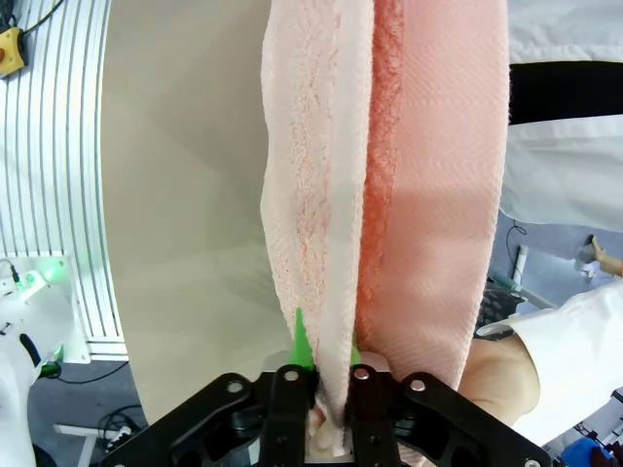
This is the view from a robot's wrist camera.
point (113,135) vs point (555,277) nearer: point (113,135)
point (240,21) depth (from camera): 41 centimeters
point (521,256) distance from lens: 182 centimeters
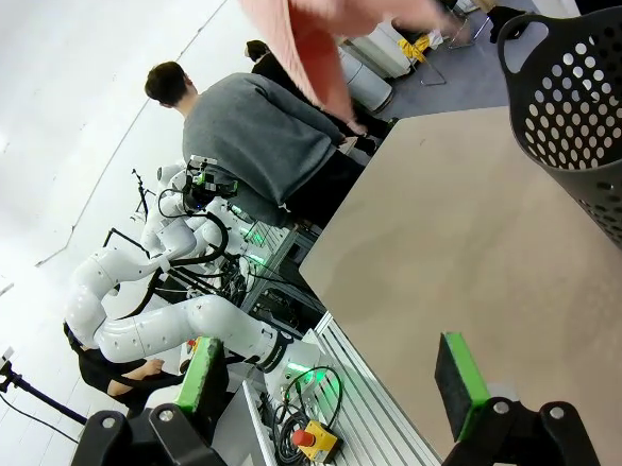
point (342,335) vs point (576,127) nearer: point (576,127)
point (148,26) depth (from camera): 331 centimeters
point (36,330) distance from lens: 249 centimeters
